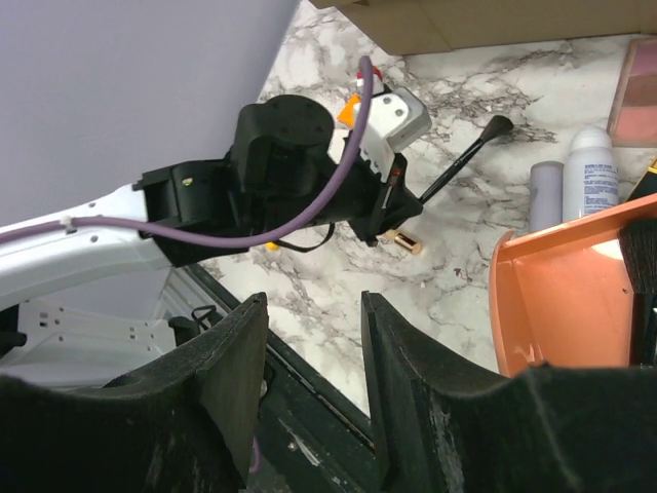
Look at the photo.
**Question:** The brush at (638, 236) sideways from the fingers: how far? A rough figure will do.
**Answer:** 16 cm to the right.

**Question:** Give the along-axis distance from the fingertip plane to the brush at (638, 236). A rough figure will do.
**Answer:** 5 cm.

